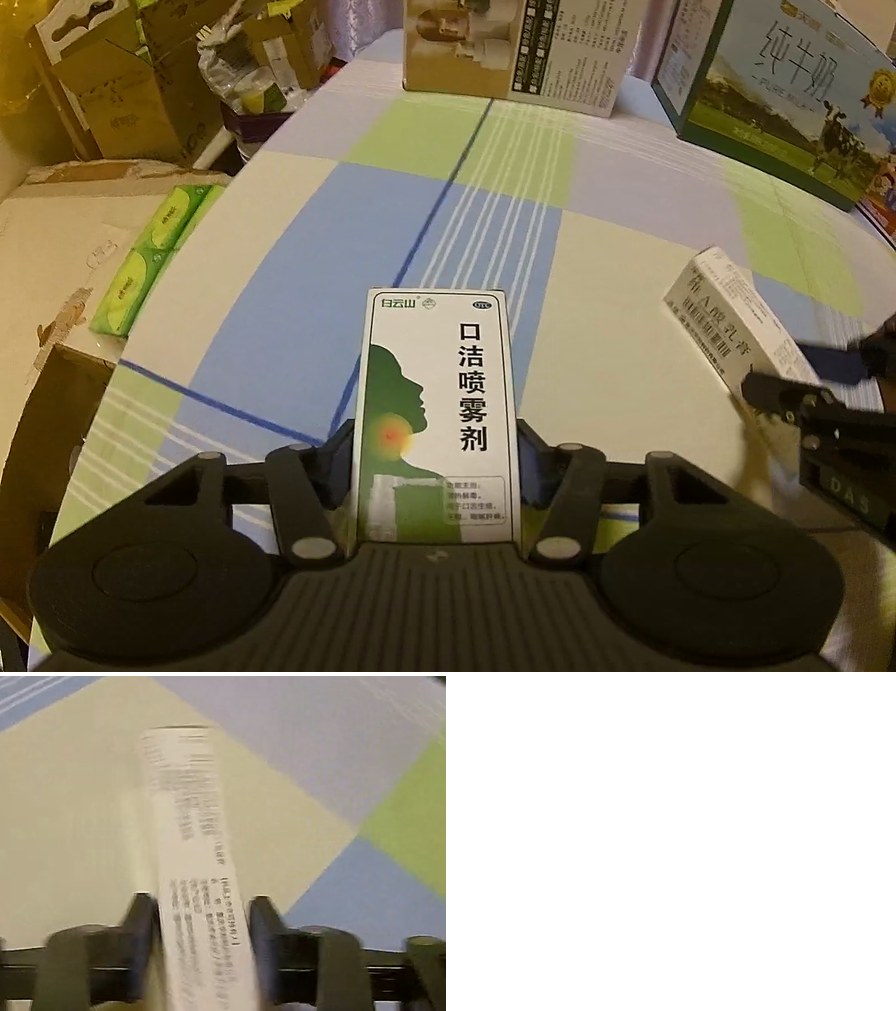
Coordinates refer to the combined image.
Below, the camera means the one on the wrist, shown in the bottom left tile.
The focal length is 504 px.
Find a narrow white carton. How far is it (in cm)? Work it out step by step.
Location: (197, 834)
Edges: (157, 897), (236, 882)
Apparent span = √((236 − 157)² + (897 − 882)²) = 80 px
Physical span ≈ 2.1 cm
Distance from the camera = focal length × physical span ÷ apparent span = 504 × 2.1 ÷ 80 = 13.2 cm
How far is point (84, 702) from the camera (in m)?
0.234
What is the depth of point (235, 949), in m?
0.120
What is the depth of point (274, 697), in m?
0.262
